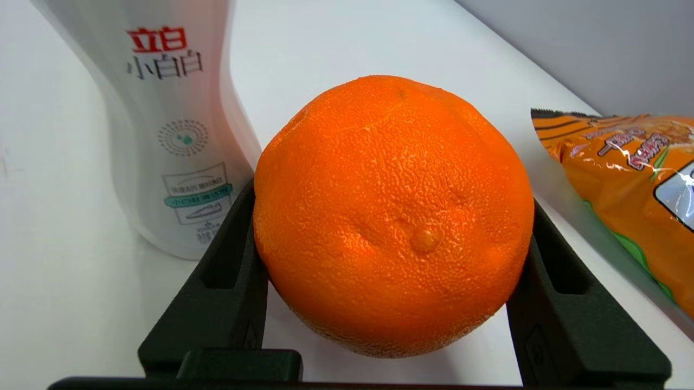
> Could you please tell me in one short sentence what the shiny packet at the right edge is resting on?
The shiny packet is resting on a white surface.
> Do you think the table near (65, 281) or the spot at pixel (304, 301) is closer to the camera?
The spot at pixel (304, 301)
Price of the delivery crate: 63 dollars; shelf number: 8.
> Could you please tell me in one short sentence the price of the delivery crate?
The delivery crate costs 63 dollars.
> What's the distance from my viewpoint to the spot at pixel (380, 314)?
~7 centimetres
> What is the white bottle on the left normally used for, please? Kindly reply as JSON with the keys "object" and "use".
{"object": "white bottle", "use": "holding and pouring a liquid"}
> Depth reading at the spot at pixel (538, 30)?
~29 centimetres
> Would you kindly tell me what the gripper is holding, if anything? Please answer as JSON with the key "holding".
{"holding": "an orange citrus fruit"}
